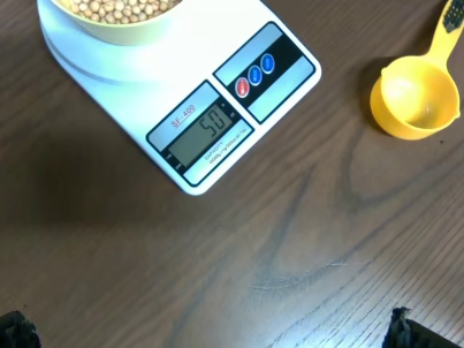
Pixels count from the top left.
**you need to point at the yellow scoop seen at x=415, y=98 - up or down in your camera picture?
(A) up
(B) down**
A

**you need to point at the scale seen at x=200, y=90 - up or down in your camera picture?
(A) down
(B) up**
B

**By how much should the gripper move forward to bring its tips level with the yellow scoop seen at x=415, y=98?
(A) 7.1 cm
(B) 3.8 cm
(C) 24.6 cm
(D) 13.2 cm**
C

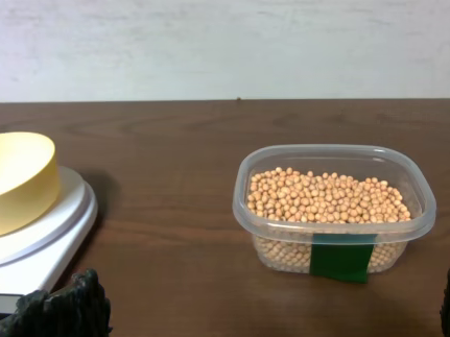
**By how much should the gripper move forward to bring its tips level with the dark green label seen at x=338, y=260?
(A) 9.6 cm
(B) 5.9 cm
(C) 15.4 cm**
C

